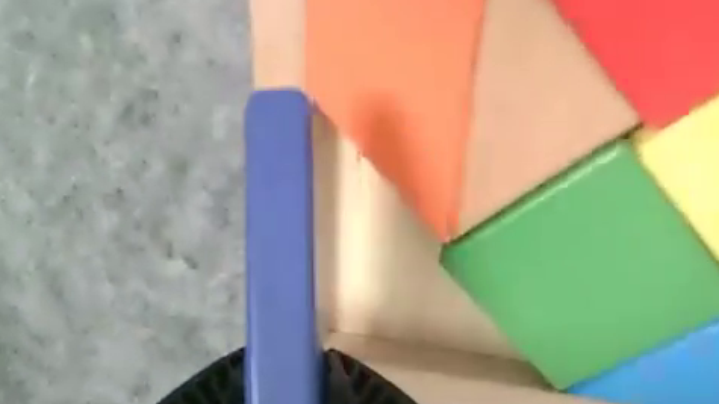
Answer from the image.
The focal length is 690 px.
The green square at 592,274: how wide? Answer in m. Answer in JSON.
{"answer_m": 0.036}
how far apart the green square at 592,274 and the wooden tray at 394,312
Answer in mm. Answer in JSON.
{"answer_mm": 40}
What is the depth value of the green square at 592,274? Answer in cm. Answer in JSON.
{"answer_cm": 12.1}
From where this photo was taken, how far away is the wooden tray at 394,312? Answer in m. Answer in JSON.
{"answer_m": 0.144}
